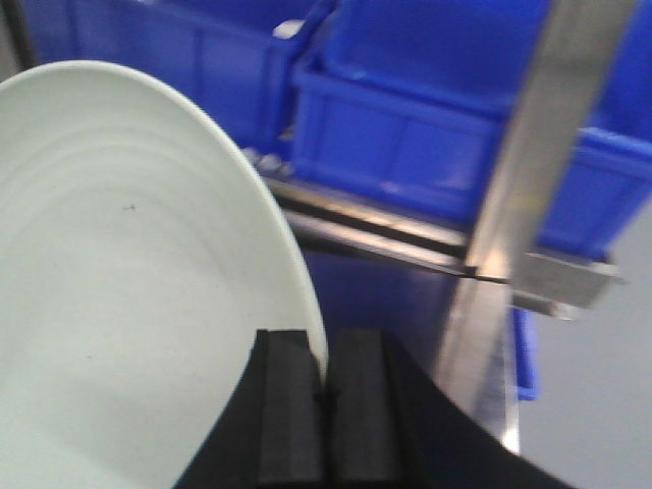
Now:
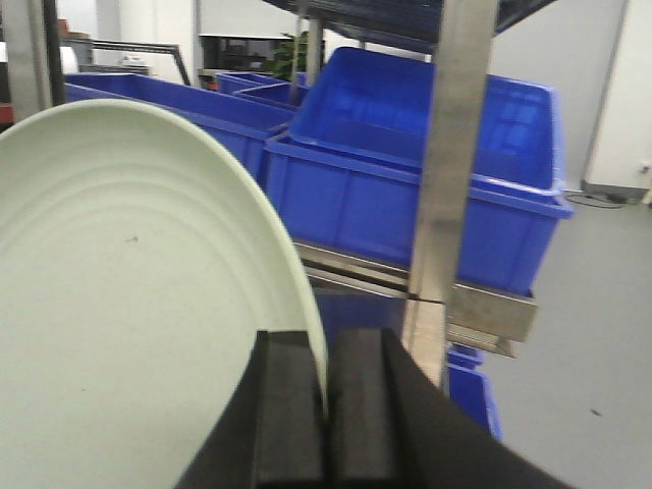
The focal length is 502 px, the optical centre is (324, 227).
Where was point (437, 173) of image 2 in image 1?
[526, 145]
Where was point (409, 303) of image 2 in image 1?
[463, 281]
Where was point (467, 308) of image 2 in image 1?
[528, 274]
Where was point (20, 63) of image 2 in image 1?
out of view
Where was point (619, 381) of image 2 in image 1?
[646, 247]
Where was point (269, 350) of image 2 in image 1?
on the gripper
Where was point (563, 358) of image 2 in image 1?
hidden
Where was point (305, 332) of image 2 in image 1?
on the gripper
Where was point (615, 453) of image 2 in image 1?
[632, 327]
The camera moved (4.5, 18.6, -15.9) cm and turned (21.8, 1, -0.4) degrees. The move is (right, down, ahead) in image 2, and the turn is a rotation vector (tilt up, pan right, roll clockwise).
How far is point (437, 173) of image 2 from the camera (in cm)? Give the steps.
Match in image 1: (526, 145)
Lens distortion: small
Corrected for the turn = (526, 145) rotated by (-21.8, -1, 0.4) degrees = (518, 340)
Shift in y = 340 - 173 = 167 px
Pixels from centre = 340 - 227 = 113 px
Depth = (focal length · move down - pixels from centre · move ahead) / shift = (502 · 18.6 - 113 · (-15.9)) / 167 = (9337.2 - (-1796.7)) / 167 = 11133.9 / 167 = 66.7 cm
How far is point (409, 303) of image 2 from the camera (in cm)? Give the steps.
Match in image 1: (463, 281)
Lens distortion: small
Corrected for the turn = (463, 281) rotated by (-21.8, -1, 0.4) degrees = (469, 494)
Shift in y = 494 - 303 = 191 px
Pixels from centre = 494 - 227 = 267 px
Depth = (focal length · move down - pixels from centre · move ahead) / shift = (502 · 18.6 - 267 · (-15.9)) / 191 = (9337.2 - (-4245.3)) / 191 = 13582.5 / 191 = 71.1 cm
